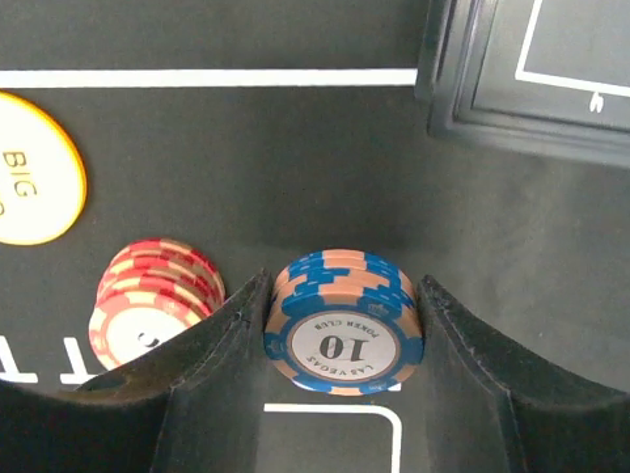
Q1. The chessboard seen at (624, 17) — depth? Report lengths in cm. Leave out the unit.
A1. 9.3

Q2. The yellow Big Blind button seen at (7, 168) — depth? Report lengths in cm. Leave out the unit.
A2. 16.0

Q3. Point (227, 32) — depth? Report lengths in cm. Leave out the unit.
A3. 13.7

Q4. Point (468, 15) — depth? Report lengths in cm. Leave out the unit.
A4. 9.5

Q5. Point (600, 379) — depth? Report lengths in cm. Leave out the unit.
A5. 18.3

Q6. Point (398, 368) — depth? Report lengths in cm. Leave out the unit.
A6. 13.6

